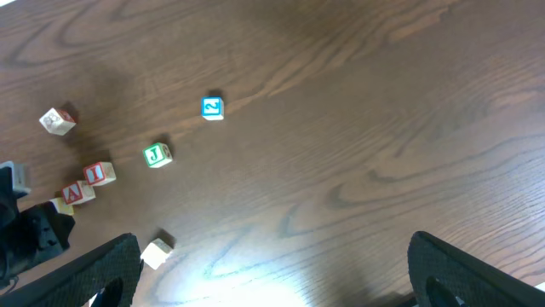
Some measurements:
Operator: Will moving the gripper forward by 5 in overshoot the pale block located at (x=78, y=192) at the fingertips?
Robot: no
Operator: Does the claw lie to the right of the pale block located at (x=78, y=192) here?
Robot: yes
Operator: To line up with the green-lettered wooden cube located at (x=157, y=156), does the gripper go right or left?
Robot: left
